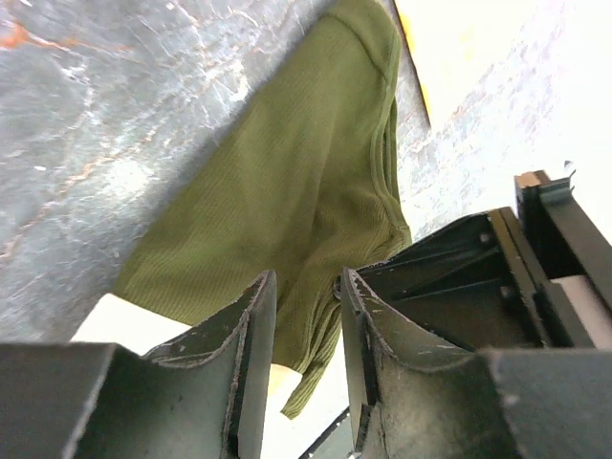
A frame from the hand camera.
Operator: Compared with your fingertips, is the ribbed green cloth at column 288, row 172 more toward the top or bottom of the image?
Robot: The ribbed green cloth at column 288, row 172 is closer to the top edge than the fingertips.
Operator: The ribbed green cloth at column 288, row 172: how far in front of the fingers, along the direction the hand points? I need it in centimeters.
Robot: Approximately 7.9 cm.
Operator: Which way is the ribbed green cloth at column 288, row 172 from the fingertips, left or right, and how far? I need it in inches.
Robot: Best guess: 0.4 in left.
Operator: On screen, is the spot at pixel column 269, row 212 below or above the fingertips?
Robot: The spot at pixel column 269, row 212 appears above the fingertips in the 2D image.
